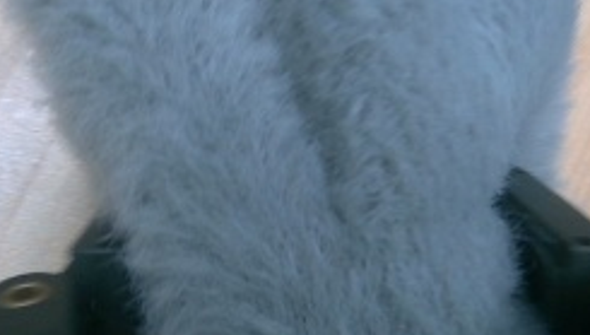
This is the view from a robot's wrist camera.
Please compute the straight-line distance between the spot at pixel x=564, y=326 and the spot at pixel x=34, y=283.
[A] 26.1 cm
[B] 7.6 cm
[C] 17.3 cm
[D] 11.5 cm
[B]
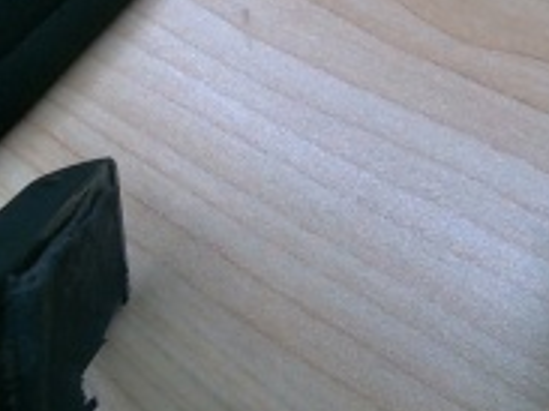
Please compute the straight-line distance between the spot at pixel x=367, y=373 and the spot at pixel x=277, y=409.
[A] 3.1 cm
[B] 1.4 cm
[B]
